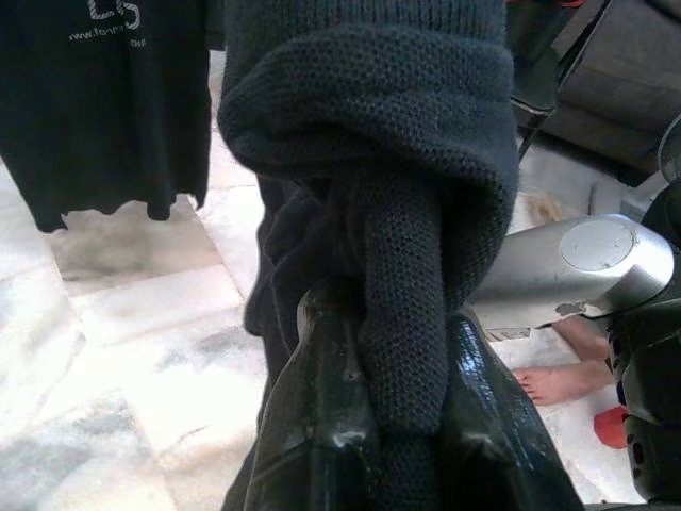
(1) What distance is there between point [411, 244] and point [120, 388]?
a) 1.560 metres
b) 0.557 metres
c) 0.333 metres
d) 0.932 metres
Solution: d) 0.932 metres
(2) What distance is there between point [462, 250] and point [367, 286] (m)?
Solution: 0.016 metres
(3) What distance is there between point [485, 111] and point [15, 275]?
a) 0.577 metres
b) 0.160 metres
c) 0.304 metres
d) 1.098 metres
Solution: d) 1.098 metres
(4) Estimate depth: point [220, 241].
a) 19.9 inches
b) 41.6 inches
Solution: b) 41.6 inches
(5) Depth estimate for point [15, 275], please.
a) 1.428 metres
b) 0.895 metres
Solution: b) 0.895 metres
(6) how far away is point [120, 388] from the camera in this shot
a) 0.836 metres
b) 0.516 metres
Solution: a) 0.836 metres
